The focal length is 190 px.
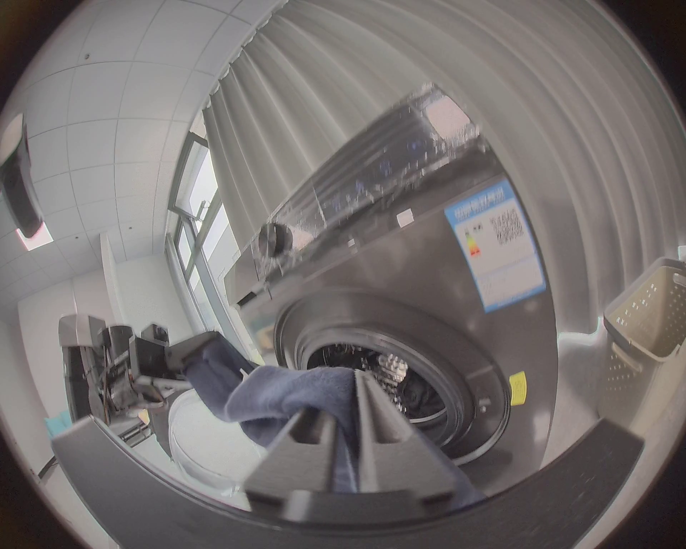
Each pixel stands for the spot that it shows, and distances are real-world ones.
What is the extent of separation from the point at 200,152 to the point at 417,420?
109.64 inches

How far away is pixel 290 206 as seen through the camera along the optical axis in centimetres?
25.3

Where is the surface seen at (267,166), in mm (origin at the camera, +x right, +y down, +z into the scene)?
(-431, -607, 911)

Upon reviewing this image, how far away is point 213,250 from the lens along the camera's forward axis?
6.622 feet

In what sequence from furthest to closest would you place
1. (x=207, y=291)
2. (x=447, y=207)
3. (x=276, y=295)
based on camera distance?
(x=207, y=291) → (x=276, y=295) → (x=447, y=207)

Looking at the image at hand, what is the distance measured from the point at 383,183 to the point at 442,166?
0.057m

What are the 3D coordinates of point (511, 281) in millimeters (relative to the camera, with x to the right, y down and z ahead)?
(155, 7, 135)

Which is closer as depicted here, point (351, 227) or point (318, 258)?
point (351, 227)

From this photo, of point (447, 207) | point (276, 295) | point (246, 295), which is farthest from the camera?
point (246, 295)

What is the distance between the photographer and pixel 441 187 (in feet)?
0.488

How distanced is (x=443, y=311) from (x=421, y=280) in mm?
41

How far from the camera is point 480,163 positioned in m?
0.125

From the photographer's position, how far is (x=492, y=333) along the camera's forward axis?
0.155 metres

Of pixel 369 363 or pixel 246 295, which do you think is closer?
pixel 246 295

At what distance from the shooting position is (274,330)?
37.0 centimetres

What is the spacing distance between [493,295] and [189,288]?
13.068 ft

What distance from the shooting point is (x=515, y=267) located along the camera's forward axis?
0.131 m

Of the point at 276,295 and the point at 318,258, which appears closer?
the point at 318,258

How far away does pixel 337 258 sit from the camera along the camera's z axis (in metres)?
0.228

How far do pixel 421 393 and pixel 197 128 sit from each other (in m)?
2.619

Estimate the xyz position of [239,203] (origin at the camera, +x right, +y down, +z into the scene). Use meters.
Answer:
(-0.705, -0.474, 1.112)

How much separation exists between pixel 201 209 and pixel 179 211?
2.264 feet

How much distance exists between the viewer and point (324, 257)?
9.35 inches
